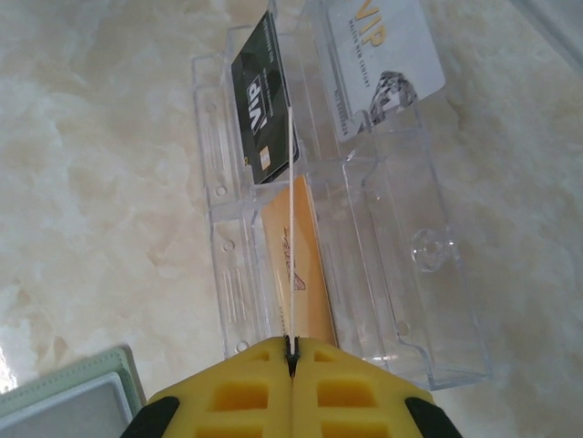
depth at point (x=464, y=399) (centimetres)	21.7
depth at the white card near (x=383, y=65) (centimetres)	16.1
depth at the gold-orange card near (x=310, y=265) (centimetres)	16.0
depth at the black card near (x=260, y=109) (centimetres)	19.7
